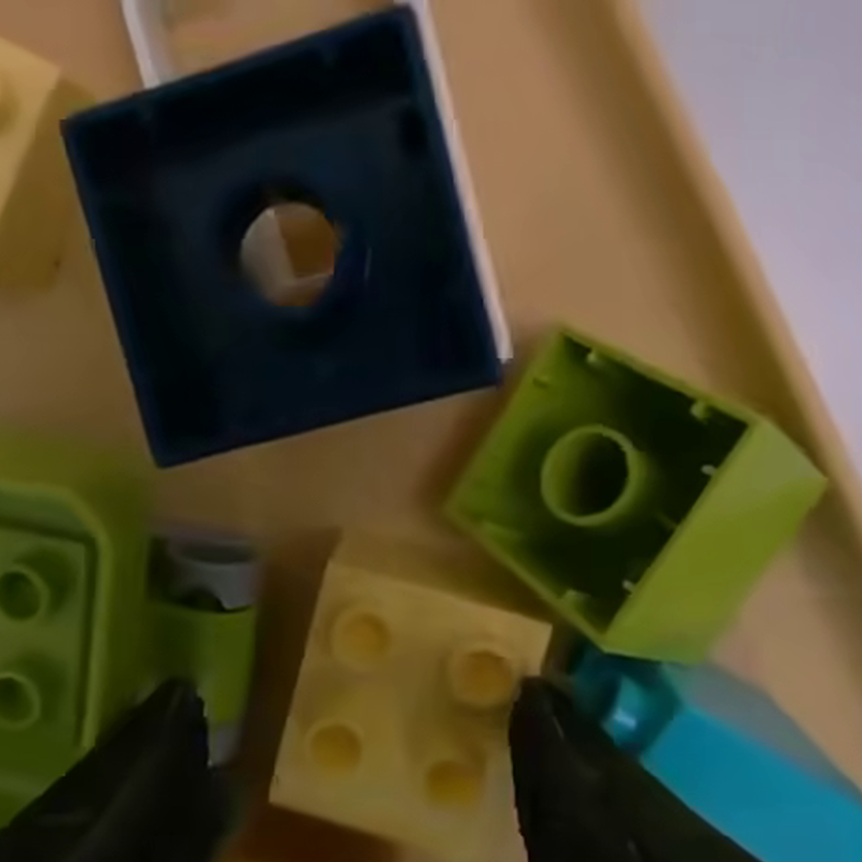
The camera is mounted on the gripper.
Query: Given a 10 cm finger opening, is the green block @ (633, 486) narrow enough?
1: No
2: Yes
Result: 2: Yes
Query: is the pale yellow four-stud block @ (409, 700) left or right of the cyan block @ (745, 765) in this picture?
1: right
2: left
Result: 2: left
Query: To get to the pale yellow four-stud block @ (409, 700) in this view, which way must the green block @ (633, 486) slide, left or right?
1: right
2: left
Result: 2: left
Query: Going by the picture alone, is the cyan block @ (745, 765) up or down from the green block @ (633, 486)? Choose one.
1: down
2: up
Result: 1: down
